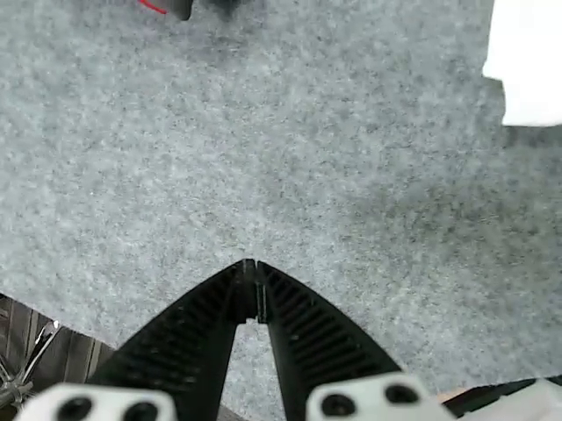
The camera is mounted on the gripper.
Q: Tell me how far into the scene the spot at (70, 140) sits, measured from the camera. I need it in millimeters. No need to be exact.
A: ~200 mm
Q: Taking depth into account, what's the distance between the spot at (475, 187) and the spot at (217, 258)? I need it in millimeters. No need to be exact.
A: ~114 mm
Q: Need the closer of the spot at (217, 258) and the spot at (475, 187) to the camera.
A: the spot at (475, 187)
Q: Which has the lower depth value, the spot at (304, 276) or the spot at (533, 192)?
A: the spot at (533, 192)
